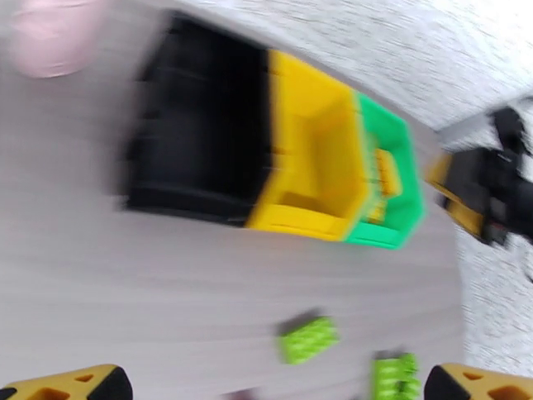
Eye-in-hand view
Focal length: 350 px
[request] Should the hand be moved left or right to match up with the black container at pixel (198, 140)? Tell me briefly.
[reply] Left, that's it.
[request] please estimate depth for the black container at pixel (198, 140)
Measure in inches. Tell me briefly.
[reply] The depth is 13.5 inches.
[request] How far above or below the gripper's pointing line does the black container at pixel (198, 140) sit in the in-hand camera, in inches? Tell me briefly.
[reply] 0.2 inches up in the tool frame.
